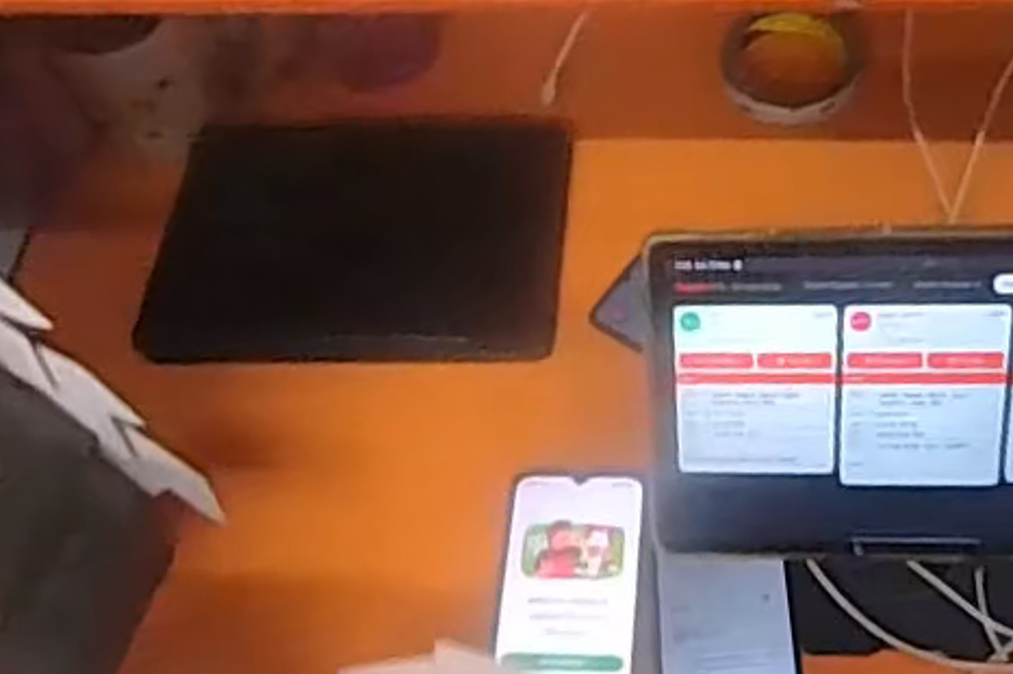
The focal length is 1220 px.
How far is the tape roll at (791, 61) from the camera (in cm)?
82.7
